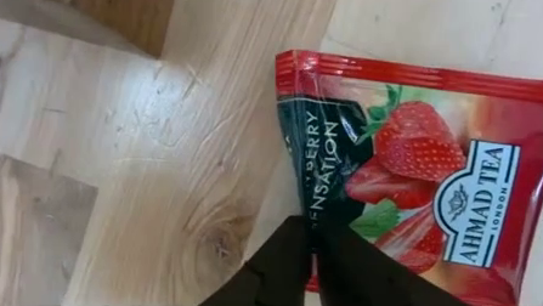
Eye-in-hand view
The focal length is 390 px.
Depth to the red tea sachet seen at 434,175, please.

about 0.094 m

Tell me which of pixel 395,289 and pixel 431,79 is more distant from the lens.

pixel 431,79

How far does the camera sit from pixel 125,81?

about 0.096 m

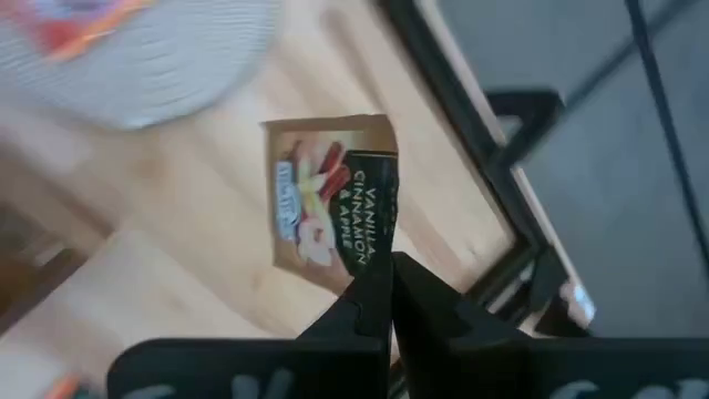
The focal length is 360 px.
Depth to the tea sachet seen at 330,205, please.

about 0.123 m

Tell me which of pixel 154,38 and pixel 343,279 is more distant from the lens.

pixel 154,38

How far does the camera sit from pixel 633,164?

about 1.453 m

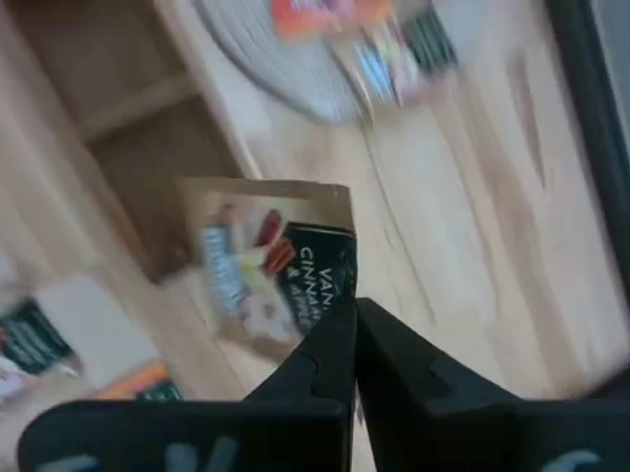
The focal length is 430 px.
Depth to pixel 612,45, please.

about 0.325 m

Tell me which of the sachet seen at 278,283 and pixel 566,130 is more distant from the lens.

pixel 566,130

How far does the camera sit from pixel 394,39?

about 0.276 m

